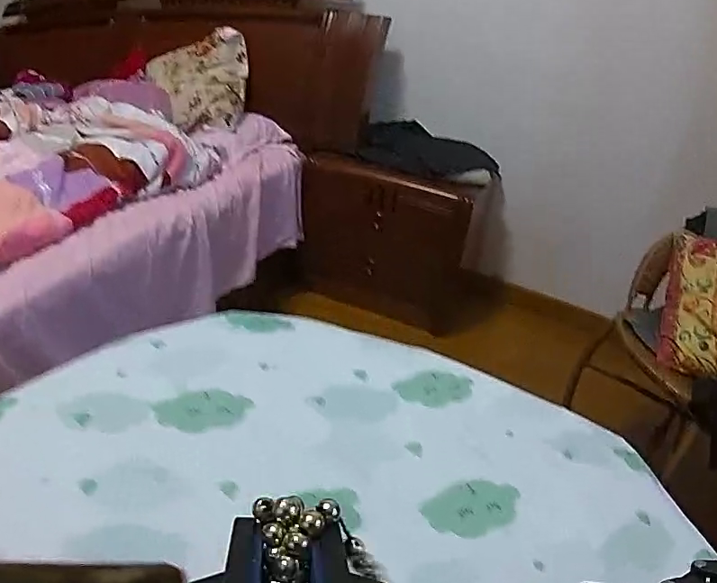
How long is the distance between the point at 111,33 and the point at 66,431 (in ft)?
6.726

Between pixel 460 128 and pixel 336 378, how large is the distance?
1.570 m

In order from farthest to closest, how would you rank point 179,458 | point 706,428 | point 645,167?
point 645,167 → point 706,428 → point 179,458

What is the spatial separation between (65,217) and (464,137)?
4.304 feet

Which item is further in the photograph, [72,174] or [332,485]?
[72,174]

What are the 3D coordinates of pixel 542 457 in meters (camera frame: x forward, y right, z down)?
(0.381, 0.139, 0.116)

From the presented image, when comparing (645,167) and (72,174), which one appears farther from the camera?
(645,167)

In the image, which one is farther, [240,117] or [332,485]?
[240,117]

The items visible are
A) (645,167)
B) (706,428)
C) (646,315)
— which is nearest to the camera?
(706,428)

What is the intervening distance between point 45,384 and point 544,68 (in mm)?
1738

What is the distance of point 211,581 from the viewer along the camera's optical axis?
8.5 cm

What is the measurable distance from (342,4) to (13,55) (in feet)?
5.029

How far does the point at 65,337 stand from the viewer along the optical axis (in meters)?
0.884

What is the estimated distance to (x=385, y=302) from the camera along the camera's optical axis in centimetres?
171.3

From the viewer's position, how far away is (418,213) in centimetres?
157.0

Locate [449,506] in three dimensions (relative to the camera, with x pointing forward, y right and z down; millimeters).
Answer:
(334, 62, 135)

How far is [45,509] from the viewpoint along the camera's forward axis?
0.893 feet

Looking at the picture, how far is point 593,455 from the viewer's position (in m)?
0.391

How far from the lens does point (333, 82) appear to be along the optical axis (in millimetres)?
1661

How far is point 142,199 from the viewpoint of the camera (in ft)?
3.887

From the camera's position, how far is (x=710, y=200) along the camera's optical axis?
159.2 centimetres

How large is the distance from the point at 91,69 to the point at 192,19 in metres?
0.476

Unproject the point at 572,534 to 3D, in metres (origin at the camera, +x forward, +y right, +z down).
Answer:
(0.322, 0.146, 0.152)
